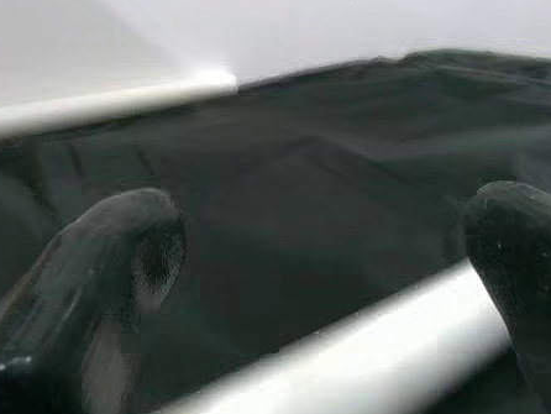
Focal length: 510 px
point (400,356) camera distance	0.18 meters
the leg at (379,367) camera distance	0.18 meters
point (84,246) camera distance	0.07 meters
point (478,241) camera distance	0.10 meters
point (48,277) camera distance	0.06 meters
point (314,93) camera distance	0.69 meters
